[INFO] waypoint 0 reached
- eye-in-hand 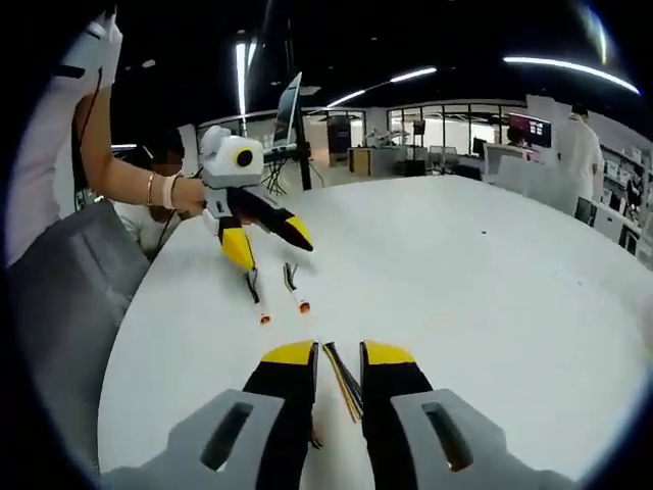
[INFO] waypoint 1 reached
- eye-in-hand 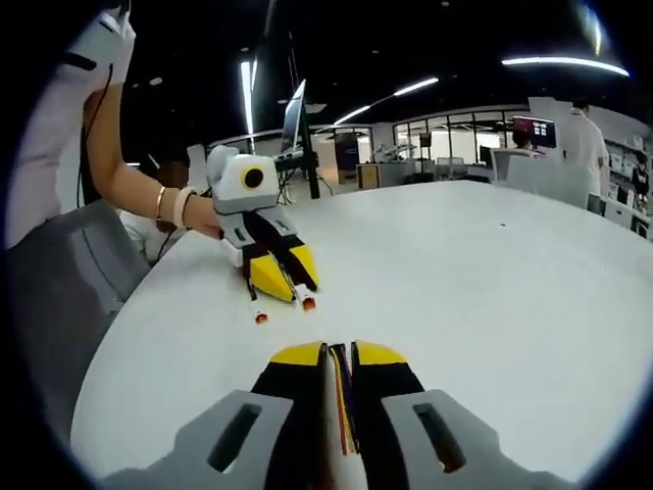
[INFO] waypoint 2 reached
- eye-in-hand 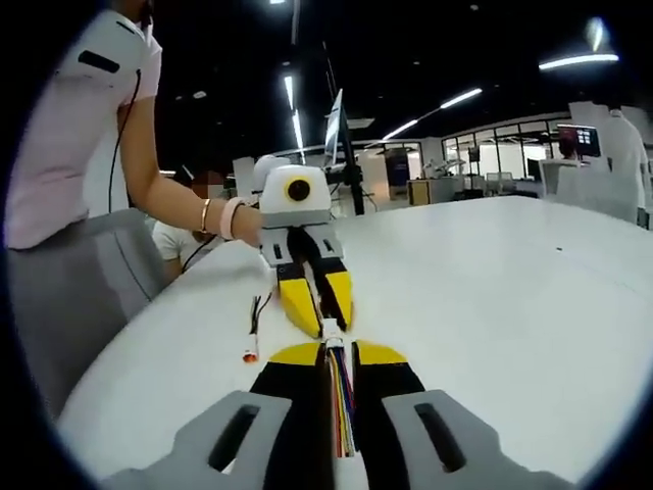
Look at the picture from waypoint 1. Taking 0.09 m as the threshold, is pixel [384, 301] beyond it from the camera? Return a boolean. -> True
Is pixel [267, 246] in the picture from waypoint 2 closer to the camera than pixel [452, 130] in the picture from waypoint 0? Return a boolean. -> True
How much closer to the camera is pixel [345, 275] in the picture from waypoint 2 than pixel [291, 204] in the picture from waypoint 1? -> 0.47 m
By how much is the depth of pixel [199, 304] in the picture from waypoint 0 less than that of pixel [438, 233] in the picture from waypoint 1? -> 0.08 m
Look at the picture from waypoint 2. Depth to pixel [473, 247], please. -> About 0.26 m
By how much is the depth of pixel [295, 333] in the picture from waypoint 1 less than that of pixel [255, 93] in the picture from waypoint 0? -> 3.66 m
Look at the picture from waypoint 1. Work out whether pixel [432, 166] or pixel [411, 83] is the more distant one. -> Pixel [432, 166]
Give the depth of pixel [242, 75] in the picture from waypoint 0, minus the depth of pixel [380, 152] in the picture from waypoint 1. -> -2.19 m
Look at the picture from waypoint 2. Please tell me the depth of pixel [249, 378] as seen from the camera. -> About 0.11 m
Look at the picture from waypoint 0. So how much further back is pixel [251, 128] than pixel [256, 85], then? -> About 1.40 m
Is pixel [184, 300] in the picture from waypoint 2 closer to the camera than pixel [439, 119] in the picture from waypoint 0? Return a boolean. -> True
